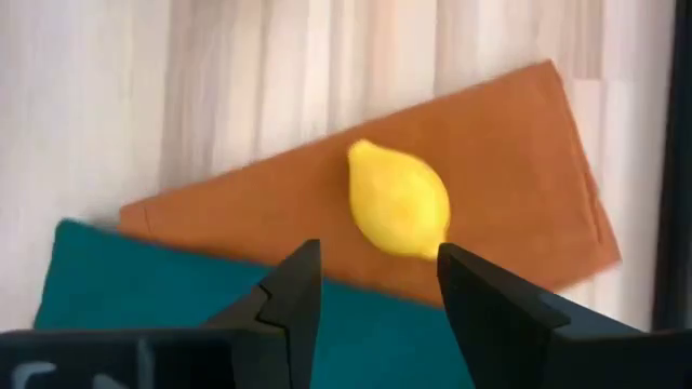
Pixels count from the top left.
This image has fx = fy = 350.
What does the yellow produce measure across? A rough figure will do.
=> Roughly 5 cm.
